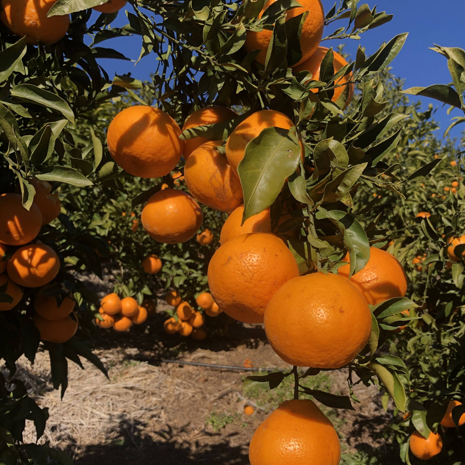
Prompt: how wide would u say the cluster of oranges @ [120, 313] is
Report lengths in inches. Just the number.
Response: 5.8

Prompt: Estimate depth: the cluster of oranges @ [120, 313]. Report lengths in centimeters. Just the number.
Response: 268.3

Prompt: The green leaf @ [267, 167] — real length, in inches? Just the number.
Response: 2.9

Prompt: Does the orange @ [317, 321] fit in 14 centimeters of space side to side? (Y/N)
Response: Y

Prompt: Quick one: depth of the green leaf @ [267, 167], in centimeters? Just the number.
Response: 49.5

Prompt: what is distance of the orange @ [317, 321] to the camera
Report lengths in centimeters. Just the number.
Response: 48.1

